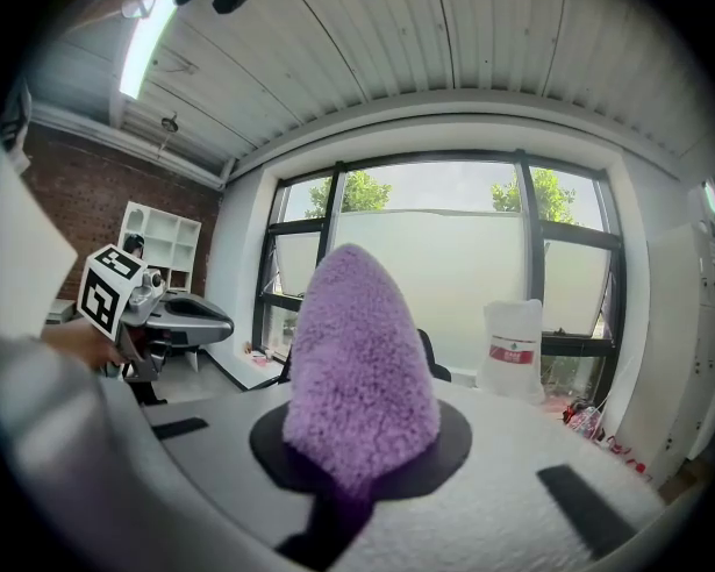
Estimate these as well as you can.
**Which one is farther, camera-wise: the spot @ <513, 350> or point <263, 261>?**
Farther: point <263, 261>

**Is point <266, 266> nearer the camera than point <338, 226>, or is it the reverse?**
I'd say point <338, 226>.

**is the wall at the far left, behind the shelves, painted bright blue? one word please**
no

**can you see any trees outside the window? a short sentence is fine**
yes, there are green treetops visible through the upper panes.

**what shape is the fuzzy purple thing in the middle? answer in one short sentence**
it's a tall rounded shape that narrows toward the top.

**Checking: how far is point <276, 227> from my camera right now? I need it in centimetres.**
I'd estimate 201 cm.

